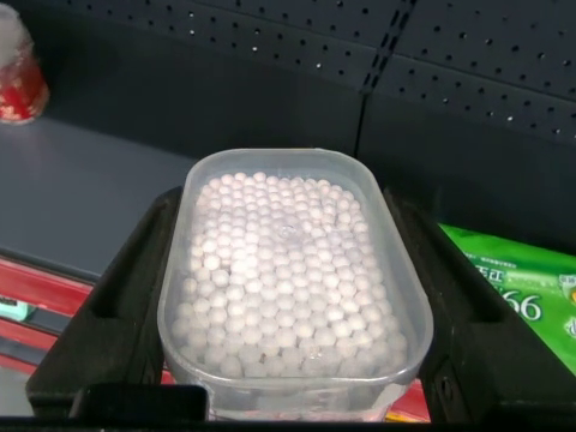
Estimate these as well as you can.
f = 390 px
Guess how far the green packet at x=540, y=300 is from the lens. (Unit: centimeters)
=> It's about 23.2 cm away.
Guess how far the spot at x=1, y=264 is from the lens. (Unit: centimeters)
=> It's about 29.2 cm away.
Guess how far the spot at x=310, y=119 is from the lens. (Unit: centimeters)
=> It's about 42.3 cm away.
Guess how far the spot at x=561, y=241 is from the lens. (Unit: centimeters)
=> It's about 40.6 cm away.
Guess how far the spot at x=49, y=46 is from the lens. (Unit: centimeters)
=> It's about 40.6 cm away.
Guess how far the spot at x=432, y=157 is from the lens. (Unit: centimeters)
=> It's about 42.9 cm away.
